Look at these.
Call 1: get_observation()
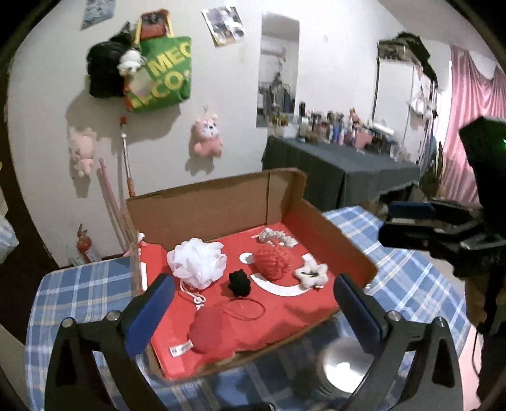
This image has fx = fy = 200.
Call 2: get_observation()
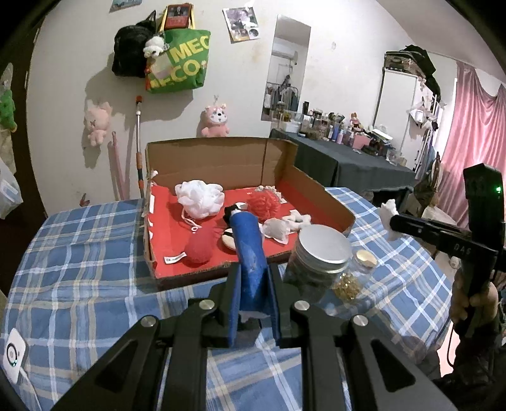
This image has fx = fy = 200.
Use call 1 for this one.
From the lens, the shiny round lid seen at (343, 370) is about 4 inches away.
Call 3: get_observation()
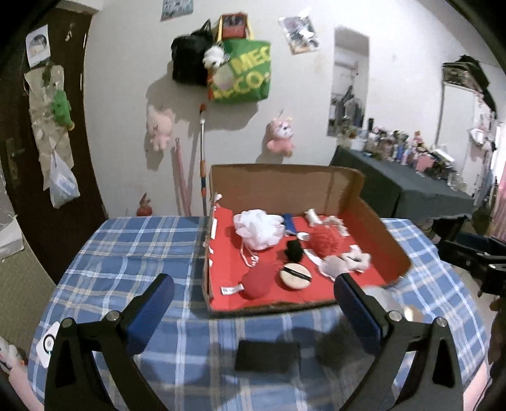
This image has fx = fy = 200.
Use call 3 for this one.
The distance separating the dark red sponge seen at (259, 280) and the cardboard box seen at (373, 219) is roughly 11 inches.
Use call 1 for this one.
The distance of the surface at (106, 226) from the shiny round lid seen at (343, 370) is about 56 inches.
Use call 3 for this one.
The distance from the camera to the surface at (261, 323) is 10 inches.
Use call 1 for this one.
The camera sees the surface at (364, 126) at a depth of 54 inches.
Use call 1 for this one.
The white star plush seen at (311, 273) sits 13 inches from the camera.
